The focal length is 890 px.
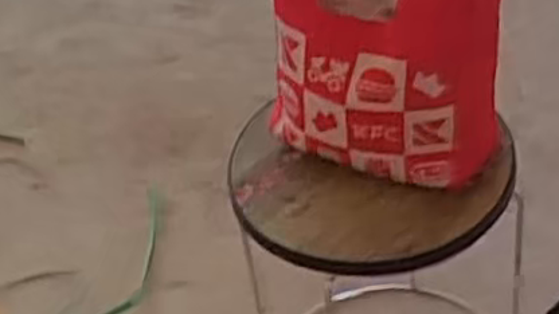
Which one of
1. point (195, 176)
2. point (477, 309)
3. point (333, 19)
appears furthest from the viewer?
point (195, 176)

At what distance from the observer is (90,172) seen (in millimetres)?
1569

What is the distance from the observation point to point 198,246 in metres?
1.370

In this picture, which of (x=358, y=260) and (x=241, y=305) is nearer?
(x=358, y=260)

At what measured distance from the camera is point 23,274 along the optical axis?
55.78 inches

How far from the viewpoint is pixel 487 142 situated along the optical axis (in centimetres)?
81.1

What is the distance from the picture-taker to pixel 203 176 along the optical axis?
4.913 feet

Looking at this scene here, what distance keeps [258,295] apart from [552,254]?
428 mm

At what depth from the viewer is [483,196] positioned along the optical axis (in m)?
0.810

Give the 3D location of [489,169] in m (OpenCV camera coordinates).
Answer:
(0.196, 0.012, 0.819)

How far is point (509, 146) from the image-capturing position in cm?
83.1

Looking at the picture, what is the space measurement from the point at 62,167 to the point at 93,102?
0.163m

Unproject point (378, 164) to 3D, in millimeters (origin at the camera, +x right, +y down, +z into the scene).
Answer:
(90, 7, 811)

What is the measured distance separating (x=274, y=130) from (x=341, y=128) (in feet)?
0.303

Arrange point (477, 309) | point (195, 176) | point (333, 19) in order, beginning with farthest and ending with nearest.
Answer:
point (195, 176) > point (477, 309) > point (333, 19)

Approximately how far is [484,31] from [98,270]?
0.871m

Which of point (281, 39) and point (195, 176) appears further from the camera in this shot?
point (195, 176)

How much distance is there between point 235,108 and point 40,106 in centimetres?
37.1

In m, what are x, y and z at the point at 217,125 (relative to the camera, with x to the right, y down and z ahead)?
(-0.109, -0.056, 1.594)

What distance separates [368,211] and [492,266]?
45.8 cm

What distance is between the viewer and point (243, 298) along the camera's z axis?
1.314m

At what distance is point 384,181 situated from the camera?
32.17 inches

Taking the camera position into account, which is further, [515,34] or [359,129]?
[515,34]
